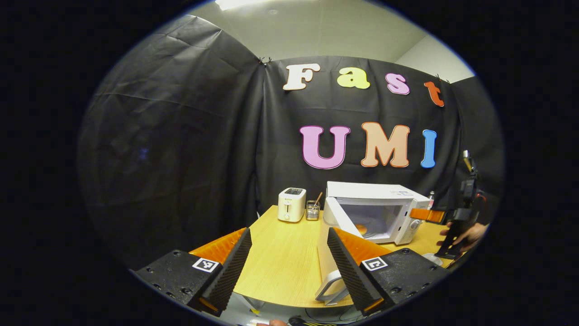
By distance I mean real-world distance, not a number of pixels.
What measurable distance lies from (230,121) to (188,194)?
1.494ft

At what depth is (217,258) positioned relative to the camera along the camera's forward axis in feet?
0.250

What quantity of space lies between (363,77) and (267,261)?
4.034 ft

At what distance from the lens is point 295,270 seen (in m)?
0.330

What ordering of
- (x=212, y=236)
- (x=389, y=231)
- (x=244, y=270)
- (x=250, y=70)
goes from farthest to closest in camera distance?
(x=250, y=70) > (x=212, y=236) > (x=389, y=231) > (x=244, y=270)

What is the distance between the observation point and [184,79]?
1.193 ft

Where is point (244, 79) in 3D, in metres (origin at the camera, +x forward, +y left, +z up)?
(0.709, 0.272, 0.610)

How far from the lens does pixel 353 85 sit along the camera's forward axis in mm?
738

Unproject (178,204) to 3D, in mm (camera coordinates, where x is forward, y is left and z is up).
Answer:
(416, 418, -165)

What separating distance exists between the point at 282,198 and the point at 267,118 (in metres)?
0.605

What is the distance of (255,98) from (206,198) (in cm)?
75.8

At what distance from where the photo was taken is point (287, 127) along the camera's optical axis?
900 millimetres

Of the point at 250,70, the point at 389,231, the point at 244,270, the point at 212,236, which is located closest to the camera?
the point at 244,270

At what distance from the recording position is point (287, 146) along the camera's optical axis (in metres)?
0.906

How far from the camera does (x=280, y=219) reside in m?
0.682

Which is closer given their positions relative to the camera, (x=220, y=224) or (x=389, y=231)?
(x=389, y=231)

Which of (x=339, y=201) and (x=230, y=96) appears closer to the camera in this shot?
(x=339, y=201)

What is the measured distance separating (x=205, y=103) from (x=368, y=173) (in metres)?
0.944

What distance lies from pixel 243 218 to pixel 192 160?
58.2cm

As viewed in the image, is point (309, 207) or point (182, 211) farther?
point (309, 207)

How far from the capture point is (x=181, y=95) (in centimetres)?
37.9

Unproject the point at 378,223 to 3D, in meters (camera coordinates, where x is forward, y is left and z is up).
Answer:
(0.513, -0.407, -0.295)

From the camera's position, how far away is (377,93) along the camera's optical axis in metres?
0.691
